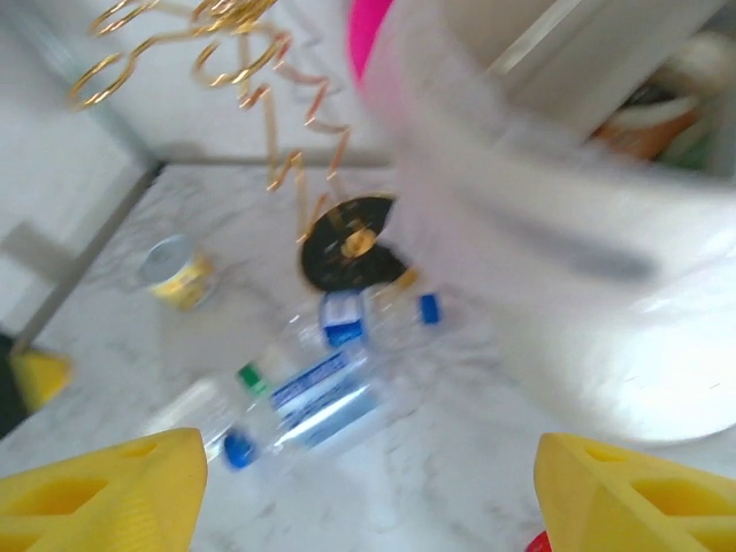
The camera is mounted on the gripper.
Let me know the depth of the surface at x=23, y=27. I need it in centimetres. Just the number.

62.7

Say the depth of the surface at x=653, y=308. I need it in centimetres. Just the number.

16.6

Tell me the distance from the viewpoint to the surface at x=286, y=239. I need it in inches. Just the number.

23.4

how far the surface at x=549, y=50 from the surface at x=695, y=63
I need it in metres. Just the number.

0.074

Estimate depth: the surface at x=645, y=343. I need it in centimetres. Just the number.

19.8

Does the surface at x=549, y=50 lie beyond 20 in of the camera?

No.

